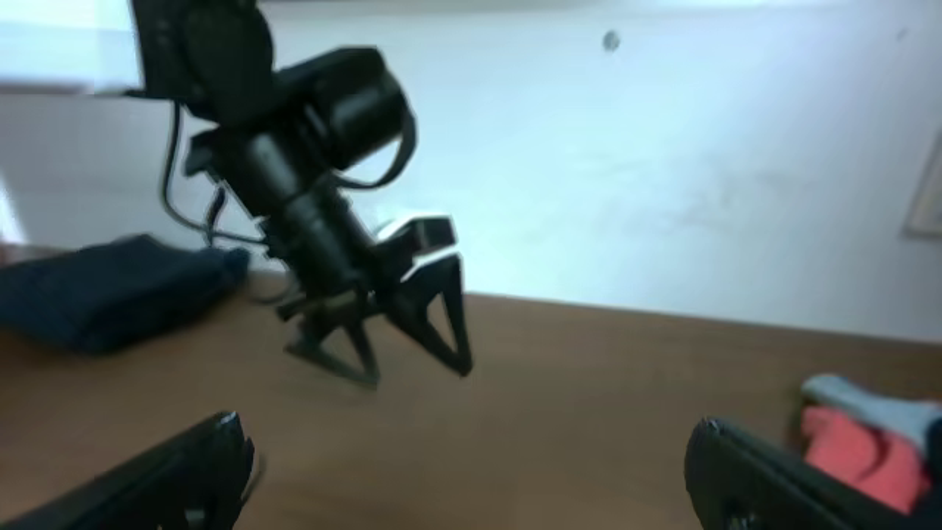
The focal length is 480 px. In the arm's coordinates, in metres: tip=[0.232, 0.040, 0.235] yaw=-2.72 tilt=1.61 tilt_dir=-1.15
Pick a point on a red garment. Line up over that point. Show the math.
Red garment: pixel (869, 457)
Going straight down, the gripper lands: below the image
Error right in the image ≈ 0.307 m
Error up in the image ≈ 0.209 m
Image right, in the arm's axes = (cos(yaw), sin(yaw)) = (cos(-2.72), sin(-2.72)) = (-0.912, -0.409)
Image up, in the arm's axes = (-sin(yaw), cos(yaw)) = (0.409, -0.912)
Move = error right × image right + error up × image up = 0.307 × (-0.912, -0.409) + 0.209 × (0.409, -0.912) = (-0.195, -0.316) m
Target = tip + move = (0.232, 0.040) + (-0.195, -0.316) = (0.037, -0.276) m
Length of the move = √((-0.195)² + (-0.316)²) = 0.371 m
Lined up to begin with (within 0.02 m)? 0.371 ≥ 0.02, so no
